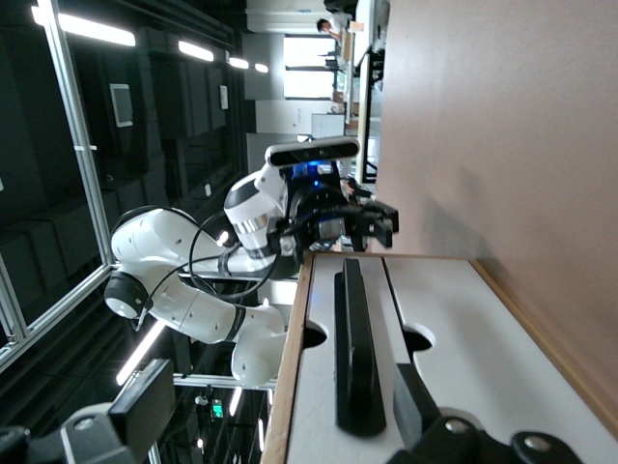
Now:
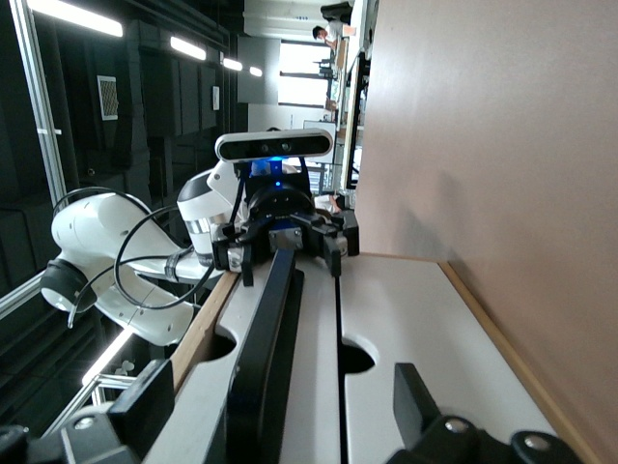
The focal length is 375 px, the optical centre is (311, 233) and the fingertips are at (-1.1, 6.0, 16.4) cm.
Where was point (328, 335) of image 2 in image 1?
[393, 322]
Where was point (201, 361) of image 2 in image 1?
[304, 347]
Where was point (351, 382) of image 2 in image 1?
[418, 359]
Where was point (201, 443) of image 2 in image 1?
[328, 400]
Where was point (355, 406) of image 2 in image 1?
[427, 378]
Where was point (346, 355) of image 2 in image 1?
[408, 338]
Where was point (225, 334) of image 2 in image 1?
[314, 327]
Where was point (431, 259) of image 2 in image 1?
[461, 257]
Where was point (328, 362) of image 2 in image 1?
[398, 342]
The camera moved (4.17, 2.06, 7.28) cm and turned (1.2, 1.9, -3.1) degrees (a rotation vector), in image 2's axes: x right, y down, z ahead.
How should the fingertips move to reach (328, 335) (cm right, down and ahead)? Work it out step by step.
In image 1: (393, 322)
Lens distortion: small
Corrected for the turn = (393, 322) rotated by (-1.2, -1.9, 3.1) degrees = (375, 334)
Disparity in x = 375 - 328 = 47 px
Pixels from centre = 375 - 311 = 64 px
Depth = (focal length * move right - pixels from centre * move ahead) / disparity = (375 * 4.17 - 64 * 7.28) / 47 = (1563.75 - 465.92) / 47 = 1097.83 / 47 = 23.4 cm
Right of the camera = (x - centre x) * depth / focal length = (328 - 311) * 23.4 / 375 = 1.1 cm
Down from the camera = (y - centre y) * depth / focal length = (335 - 233) * 23.4 / 375 = 6.4 cm
Offset = (right, down, depth) - fingertips = (1.1, 6.4, 23.4) - (-1.1, 6.0, 16.4) = (2.2, 0.4, 7.0) cm
Would closing now pinch that exact spot? no
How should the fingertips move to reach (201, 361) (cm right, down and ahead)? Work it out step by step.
In image 1: (304, 347)
Lens distortion: small
Corrected for the turn = (304, 347) rotated by (-1.2, -1.9, 3.1) degrees = (285, 355)
Disparity in x = 285 - 201 = 84 px
Pixels from centre = 285 - 311 = -26 px
Depth = (focal length * move right - pixels from centre * move ahead) / disparity = (375 * 4.17 - (-26) * 7.28) / 84 = (1563.75 - (-189.28)) / 84 = 1753.03 / 84 = 20.9 cm
Right of the camera = (x - centre x) * depth / focal length = (201 - 311) * 20.9 / 375 = -6.1 cm
Down from the camera = (y - centre y) * depth / focal length = (361 - 233) * 20.9 / 375 = 7.1 cm
Offset = (right, down, depth) - fingertips = (-6.1, 7.1, 20.9) - (-1.1, 6.0, 16.4) = (-5.0, 1.1, 4.5) cm
Would closing now pinch that exact spot? no
